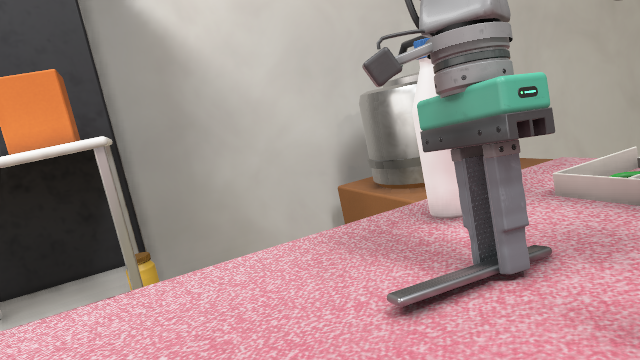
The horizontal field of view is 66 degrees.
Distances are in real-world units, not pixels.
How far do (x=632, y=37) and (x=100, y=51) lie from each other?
286.0 centimetres

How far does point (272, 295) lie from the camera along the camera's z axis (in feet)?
1.585

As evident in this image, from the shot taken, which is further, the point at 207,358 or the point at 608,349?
the point at 207,358

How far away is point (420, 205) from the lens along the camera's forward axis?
0.710 meters

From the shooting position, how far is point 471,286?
41.0 cm

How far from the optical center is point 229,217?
6.848ft

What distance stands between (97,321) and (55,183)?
1045mm

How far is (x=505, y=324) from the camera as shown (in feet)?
1.113

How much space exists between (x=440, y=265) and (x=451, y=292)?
64 mm

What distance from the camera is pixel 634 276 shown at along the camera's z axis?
0.369 metres

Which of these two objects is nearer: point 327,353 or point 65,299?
point 327,353

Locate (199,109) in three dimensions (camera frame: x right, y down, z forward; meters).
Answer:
(-0.488, -0.285, 2.011)

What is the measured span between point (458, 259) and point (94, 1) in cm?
183.2

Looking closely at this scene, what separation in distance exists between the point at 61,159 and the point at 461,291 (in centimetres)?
132.5

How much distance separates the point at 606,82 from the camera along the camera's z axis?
9.328 feet

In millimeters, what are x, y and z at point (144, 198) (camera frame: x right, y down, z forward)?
(-691, 73, 1956)

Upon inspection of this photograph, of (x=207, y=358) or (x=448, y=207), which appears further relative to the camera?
(x=448, y=207)

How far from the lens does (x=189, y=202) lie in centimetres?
202.2

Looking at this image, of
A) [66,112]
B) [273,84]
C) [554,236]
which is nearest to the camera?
[554,236]

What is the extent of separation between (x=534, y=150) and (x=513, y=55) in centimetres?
52.0

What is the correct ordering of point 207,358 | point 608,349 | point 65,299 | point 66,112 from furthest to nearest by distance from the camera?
point 65,299, point 66,112, point 207,358, point 608,349

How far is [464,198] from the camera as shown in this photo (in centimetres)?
43.5

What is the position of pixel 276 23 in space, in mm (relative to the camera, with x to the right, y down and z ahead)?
(-184, -663, 2105)
